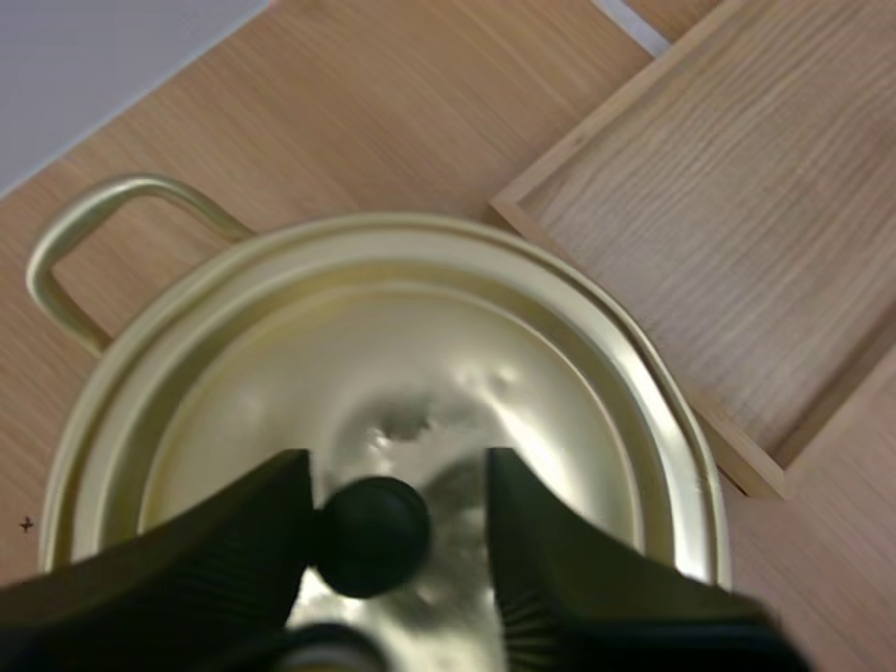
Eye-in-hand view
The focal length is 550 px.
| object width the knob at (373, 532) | 2.5 centimeters |
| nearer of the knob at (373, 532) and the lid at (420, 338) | The knob |
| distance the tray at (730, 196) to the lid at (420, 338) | 16.9 centimeters |
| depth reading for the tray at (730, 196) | 24.2 centimeters |
